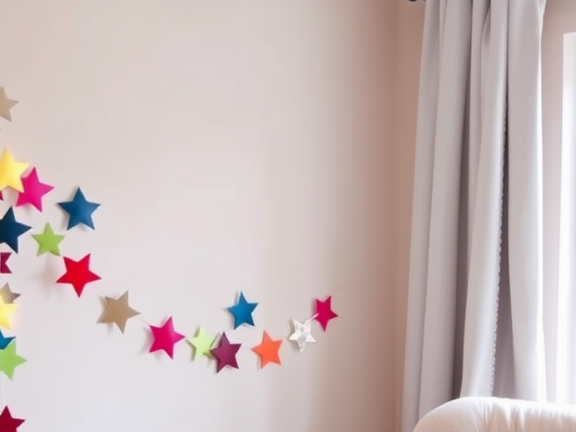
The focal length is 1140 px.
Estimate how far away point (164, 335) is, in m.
3.02
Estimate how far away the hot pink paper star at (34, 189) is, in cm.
268.2
